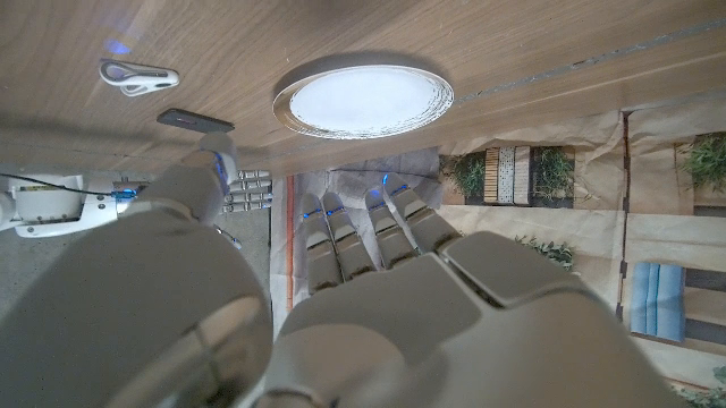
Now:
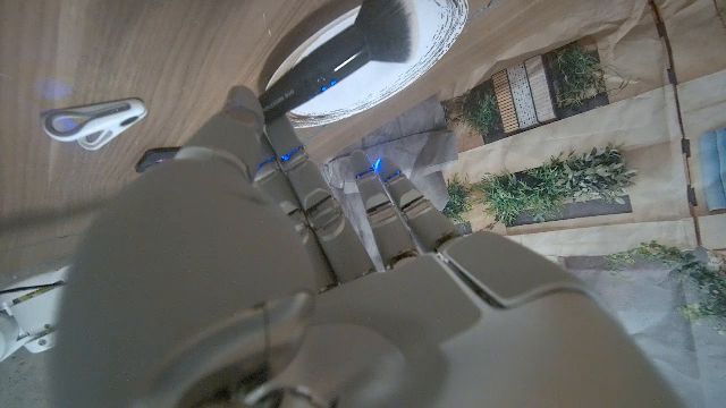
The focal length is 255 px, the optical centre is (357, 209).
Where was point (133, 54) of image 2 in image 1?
[181, 44]
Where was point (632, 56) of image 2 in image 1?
[600, 175]
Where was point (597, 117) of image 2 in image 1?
[560, 216]
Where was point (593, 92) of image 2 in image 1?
[563, 194]
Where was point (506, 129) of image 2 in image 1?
[485, 199]
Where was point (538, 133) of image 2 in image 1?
[510, 211]
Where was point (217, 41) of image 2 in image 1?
[245, 54]
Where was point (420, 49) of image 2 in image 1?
[416, 108]
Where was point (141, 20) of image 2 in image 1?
[193, 27]
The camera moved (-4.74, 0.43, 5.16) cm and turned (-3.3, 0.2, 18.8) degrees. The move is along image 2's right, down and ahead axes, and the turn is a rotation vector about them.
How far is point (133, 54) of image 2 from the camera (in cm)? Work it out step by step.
Match in image 1: (181, 44)
Lens distortion: small, but non-square pixels can throw off triangulation
Depth by eye ~ 17.5 cm
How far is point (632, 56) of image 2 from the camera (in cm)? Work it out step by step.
Match in image 1: (600, 175)
Lens distortion: small, but non-square pixels can throw off triangulation
Depth by eye ~ 42.9 cm
